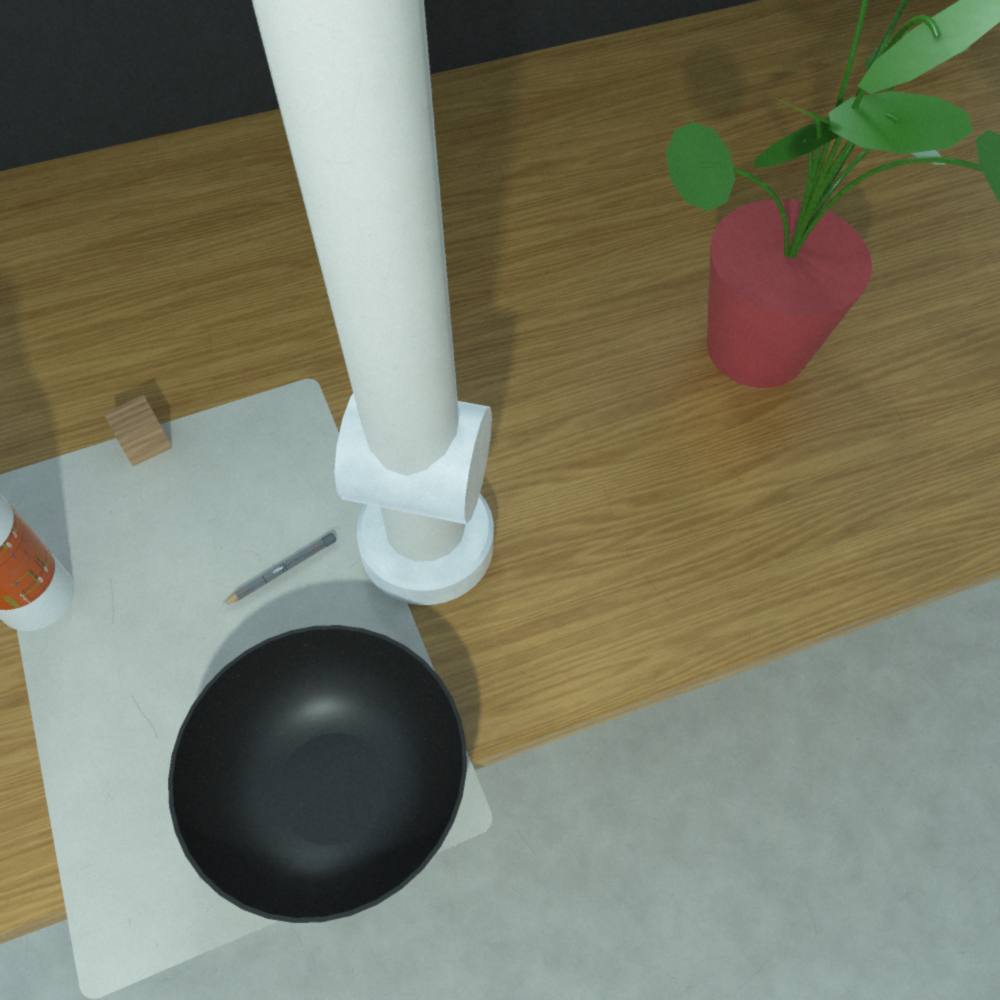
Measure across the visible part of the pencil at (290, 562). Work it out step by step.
True size ≈ 10.4 cm
Opposite edges: (222, 605), (334, 536)
Size in pixels = √((334 - 222)² + (605 - 536)²) = 132 px
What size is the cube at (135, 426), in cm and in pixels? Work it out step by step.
True size ≈ 5.0 cm
Opposite edges: (124, 404), (151, 457)
Size in pixels = √((151 - 124)² + (457 - 404)²) = 59 px
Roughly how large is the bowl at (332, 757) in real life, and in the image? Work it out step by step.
True size ≈ 19.6 cm
Opposite edges: (207, 883), (427, 663)
Size in pixels = √((427 - 207)² + (883 - 663)²) = 311 px
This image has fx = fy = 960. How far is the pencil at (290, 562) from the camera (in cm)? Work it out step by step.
Distance from the camera = focal length × true size / size in pixels = 960 × 10.4 / 132 = 75.6 cm
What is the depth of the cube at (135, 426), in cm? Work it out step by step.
Distance from the camera = focal length × true size / size in pixels = 960 × 5.0 / 59 = 81.4 cm
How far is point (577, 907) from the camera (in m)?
1.400
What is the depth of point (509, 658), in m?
0.750
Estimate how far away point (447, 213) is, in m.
0.998
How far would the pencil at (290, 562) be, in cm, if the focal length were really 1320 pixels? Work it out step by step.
Distance from the camera = focal length × true size / size in pixels = 1320 × 10.4 / 132 = 104.0 cm
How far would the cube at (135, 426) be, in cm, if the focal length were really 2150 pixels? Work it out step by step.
Distance from the camera = focal length × true size / size in pixels = 2150 × 5.0 / 59 = 182.2 cm
